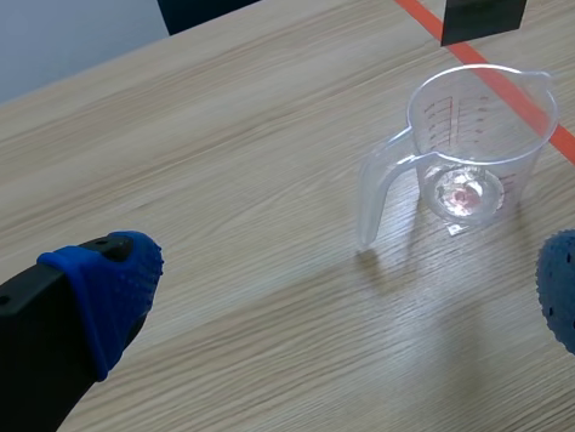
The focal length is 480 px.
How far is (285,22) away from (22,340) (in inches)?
21.46

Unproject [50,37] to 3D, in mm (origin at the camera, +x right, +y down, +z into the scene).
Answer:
(-381, -288, 792)

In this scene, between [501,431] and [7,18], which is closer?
[501,431]

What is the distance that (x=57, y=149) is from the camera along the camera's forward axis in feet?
1.66

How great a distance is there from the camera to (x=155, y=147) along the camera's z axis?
0.48 meters

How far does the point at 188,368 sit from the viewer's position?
0.33 metres

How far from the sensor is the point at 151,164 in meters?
0.46

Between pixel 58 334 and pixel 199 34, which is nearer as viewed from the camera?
pixel 58 334

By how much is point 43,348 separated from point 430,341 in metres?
0.27

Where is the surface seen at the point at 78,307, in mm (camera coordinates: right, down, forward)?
(-38, 17, 87)

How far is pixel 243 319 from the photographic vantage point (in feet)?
1.13

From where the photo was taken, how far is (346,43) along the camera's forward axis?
514mm

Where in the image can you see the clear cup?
(472,143)

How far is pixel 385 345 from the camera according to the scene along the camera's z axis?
0.31 meters

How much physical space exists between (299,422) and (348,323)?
7.3cm

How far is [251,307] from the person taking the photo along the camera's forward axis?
1.144 feet

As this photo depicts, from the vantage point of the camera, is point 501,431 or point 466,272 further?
point 466,272

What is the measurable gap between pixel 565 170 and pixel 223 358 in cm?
29.6
